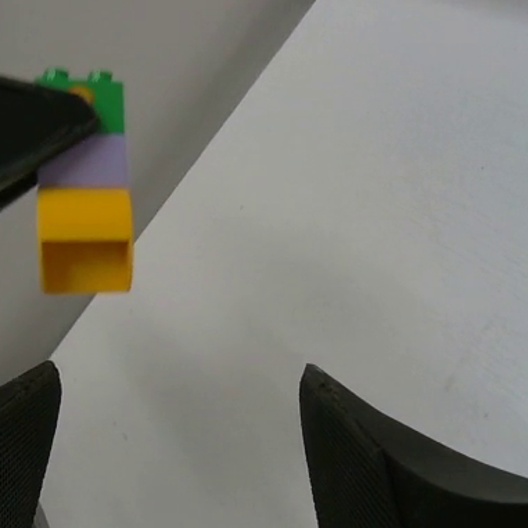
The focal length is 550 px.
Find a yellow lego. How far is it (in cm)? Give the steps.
Position in the image: (85, 225)
Edges: (85, 189), (85, 291)
Apparent span = 291 - 189 = 102 px
True span ≈ 3.6 cm
Depth = focal length × true span / apparent span = 550 × 3.6 / 102 = 19.4 cm
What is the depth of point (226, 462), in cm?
46.3
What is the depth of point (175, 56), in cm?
58.6
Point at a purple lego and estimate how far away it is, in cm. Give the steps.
Position in the image: (94, 162)
Edges: (48, 163), (126, 160)
Apparent span = √((126 - 48)² + (163 - 160)²) = 78 px
True span ≈ 2.8 cm
Depth = focal length × true span / apparent span = 550 × 2.8 / 78 = 19.7 cm
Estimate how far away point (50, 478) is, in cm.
60.4
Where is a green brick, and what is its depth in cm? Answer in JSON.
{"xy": [107, 90], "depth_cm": 19.6}
